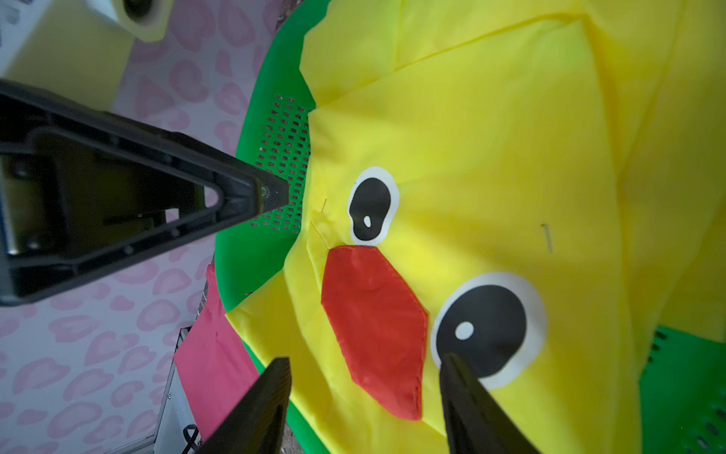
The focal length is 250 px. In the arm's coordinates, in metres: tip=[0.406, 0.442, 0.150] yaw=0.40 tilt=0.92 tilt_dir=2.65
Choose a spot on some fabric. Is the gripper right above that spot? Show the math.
Fabric: at (528, 120)
Spot straight below the gripper: (427, 346)
Offset right in the picture ≈ 0.058 m
Offset up in the picture ≈ 0.098 m
Picture right, in the arm's axes = (cos(yaw), sin(yaw)) = (cos(0.40), sin(0.40)) = (0.921, 0.389)
Picture up, in the arm's axes = (-sin(yaw), cos(yaw)) = (-0.389, 0.921)
Move = offset right × picture right + offset up × picture up = 0.058 × (0.921, 0.389) + 0.098 × (-0.389, 0.921) = (0.015, 0.113) m
New position = tip + move = (0.406, 0.442) + (0.015, 0.113) = (0.421, 0.555) m
Distance to move = √(0.015² + 0.113²) = 0.114 m
Lined up (within 0.02 m)? 0.114 ≥ 0.02, so no
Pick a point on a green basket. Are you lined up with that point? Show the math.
Green basket: at (270, 147)
Spot straight below the gripper: (427, 346)
Offset right in the picture ≈ -0.157 m
Offset up in the picture ≈ 0.155 m
Picture right, in the arm's axes = (cos(yaw), sin(yaw)) = (cos(0.40), sin(0.40)) = (0.921, 0.389)
Picture up, in the arm's axes = (-sin(yaw), cos(yaw)) = (-0.389, 0.921)
Move = offset right × picture right + offset up × picture up = -0.157 × (0.921, 0.389) + 0.155 × (-0.389, 0.921) = (-0.205, 0.082) m
New position = tip + move = (0.406, 0.442) + (-0.205, 0.082) = (0.201, 0.524) m
Distance to move = √((-0.205)² + 0.082²) = 0.221 m
Lined up (within 0.02 m)? 0.221 ≥ 0.02, so no
